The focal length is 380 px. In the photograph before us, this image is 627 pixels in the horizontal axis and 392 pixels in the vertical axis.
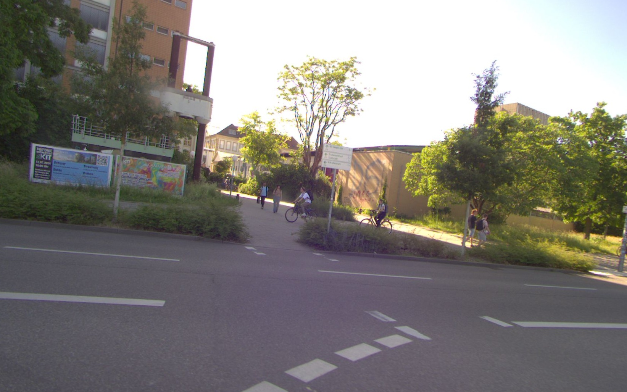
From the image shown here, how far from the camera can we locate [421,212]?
34.5 metres

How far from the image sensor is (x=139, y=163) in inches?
774

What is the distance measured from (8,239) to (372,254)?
30.8 feet

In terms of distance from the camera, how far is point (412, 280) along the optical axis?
887cm

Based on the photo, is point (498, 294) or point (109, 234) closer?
point (498, 294)

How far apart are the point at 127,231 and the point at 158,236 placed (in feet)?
2.57

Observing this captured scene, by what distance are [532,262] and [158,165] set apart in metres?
18.2

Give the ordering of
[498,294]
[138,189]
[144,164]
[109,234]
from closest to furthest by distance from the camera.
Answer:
[498,294] → [109,234] → [138,189] → [144,164]

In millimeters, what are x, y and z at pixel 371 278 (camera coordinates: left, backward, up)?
(-1317, -8443, -1798)

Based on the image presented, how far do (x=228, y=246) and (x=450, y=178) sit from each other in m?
8.57

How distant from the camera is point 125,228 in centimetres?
1071

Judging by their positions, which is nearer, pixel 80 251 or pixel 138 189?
pixel 80 251

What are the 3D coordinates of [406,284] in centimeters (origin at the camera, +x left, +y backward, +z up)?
(-208, -825, -189)

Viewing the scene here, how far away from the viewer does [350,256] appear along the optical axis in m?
11.9

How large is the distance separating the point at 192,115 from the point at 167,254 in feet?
68.6

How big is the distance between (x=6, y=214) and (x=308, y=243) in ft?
27.0

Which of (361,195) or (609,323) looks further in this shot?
(361,195)

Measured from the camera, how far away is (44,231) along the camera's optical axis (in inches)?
375

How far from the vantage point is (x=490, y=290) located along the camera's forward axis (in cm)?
872

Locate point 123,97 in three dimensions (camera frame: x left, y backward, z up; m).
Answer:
(5.16, -10.47, 2.56)

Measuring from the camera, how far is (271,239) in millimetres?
12937

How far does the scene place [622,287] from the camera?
40.6 feet

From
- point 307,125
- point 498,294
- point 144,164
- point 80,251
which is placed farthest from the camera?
point 307,125
